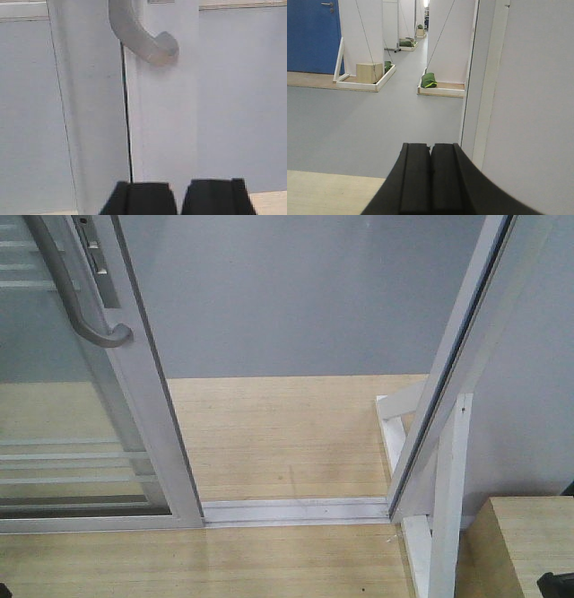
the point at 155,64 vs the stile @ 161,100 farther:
the stile @ 161,100
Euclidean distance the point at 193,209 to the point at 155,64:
363 millimeters
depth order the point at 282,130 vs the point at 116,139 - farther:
the point at 282,130
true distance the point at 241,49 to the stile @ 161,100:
1782 millimeters
